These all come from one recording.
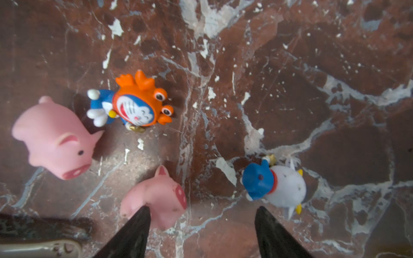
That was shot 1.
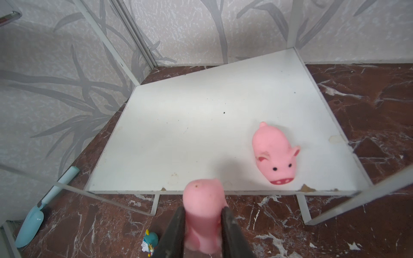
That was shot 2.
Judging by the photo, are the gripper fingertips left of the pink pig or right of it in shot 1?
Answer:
right
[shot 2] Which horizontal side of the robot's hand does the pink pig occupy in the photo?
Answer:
right
